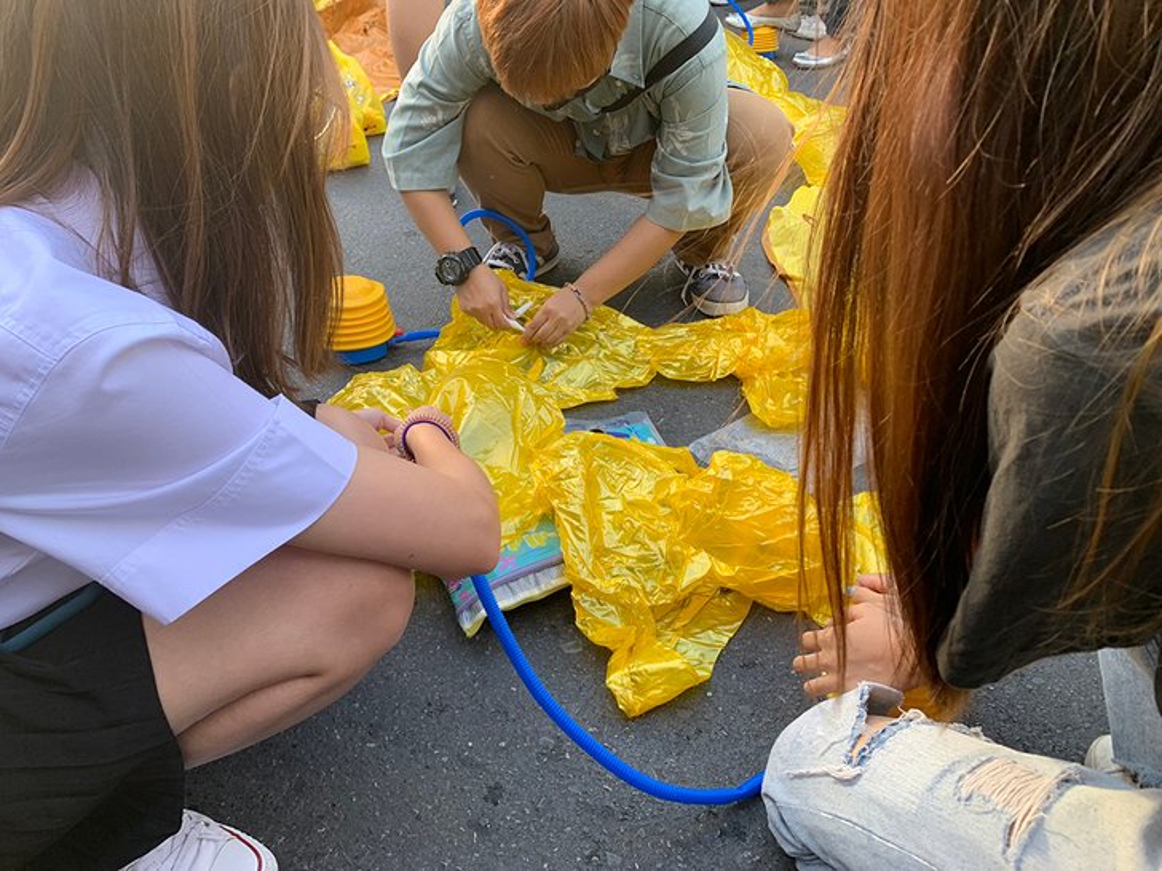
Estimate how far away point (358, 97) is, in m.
2.367
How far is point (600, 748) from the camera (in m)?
1.012
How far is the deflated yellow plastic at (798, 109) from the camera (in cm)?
234.8
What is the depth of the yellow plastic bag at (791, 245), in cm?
192.4
